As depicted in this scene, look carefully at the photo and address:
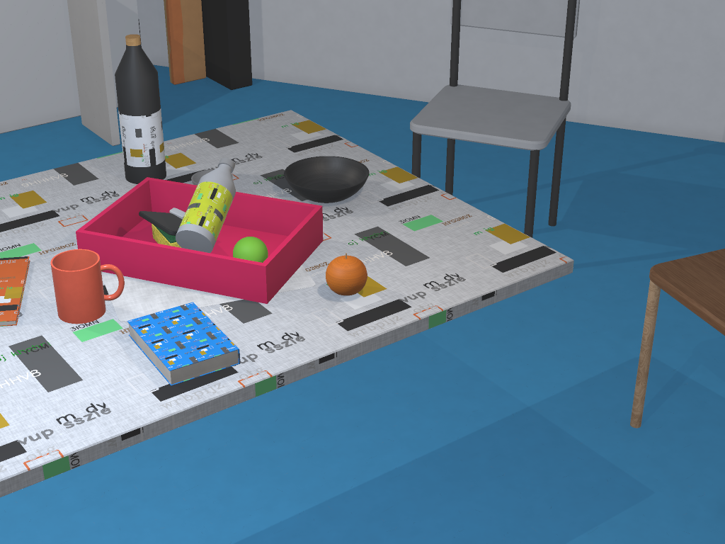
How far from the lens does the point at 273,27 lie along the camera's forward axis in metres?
5.227

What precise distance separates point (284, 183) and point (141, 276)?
48.5 centimetres

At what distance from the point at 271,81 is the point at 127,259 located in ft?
11.026

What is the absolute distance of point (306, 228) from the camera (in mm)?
2145

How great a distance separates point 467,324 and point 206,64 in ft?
8.029

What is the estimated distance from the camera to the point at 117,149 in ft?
15.201

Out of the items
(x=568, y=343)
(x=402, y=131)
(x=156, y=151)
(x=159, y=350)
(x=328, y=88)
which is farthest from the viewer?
(x=328, y=88)

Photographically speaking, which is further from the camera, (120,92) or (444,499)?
(444,499)

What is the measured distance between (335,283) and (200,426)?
111.5 centimetres

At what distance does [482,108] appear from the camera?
3753mm

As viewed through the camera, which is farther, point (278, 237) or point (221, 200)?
point (278, 237)

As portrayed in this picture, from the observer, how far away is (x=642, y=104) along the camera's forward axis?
15.631 ft

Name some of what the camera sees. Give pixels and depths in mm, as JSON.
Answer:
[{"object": "bottle", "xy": [207, 209], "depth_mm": 2062}, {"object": "mug", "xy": [81, 285], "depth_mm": 1936}]

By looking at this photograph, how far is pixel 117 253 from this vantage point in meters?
2.097

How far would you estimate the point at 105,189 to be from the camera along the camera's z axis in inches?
96.44

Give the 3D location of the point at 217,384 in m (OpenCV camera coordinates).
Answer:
(-0.228, 0.176, 1.809)

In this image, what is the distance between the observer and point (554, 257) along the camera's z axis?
2185mm

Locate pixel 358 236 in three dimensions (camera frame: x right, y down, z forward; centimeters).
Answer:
(-0.8, -7.0, 226.0)
